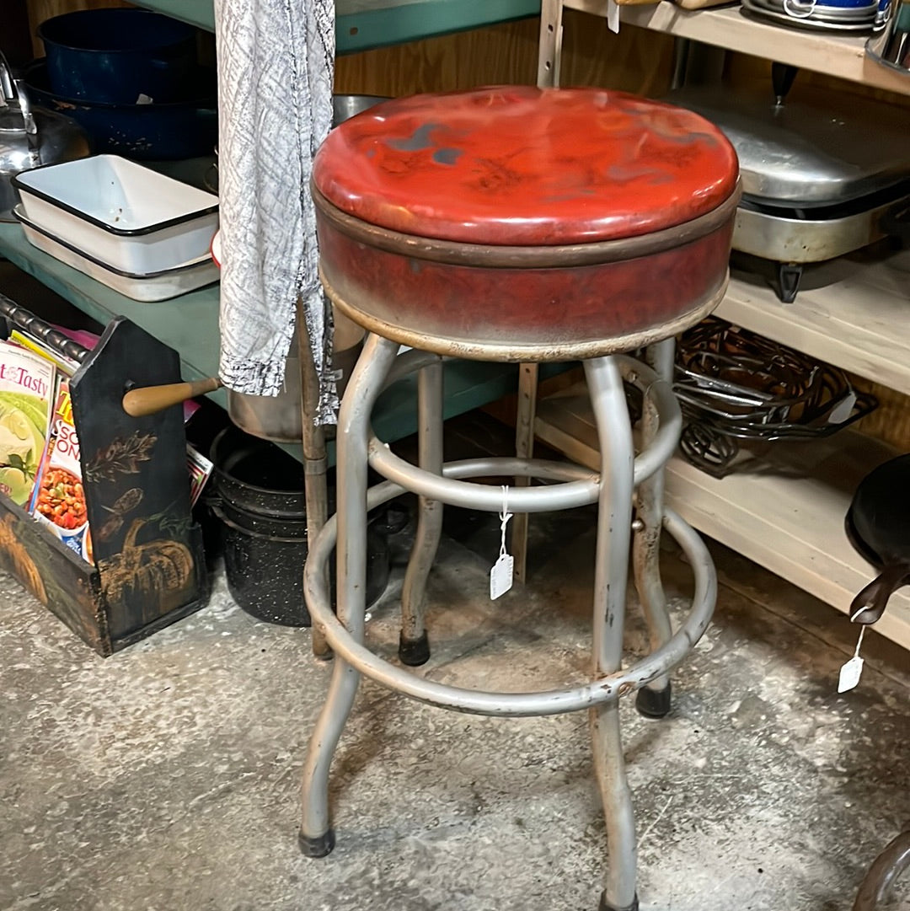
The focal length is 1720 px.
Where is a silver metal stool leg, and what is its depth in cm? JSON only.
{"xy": [346, 583], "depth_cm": 150.5}
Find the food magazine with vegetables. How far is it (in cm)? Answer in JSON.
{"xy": [63, 482], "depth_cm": 186.6}
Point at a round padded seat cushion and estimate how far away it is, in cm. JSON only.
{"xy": [525, 166], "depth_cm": 133.3}
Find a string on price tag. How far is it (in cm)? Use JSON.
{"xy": [504, 559], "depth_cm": 150.4}
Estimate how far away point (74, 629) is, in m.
1.91
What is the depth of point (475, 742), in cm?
176.6
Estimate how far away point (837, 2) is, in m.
1.47
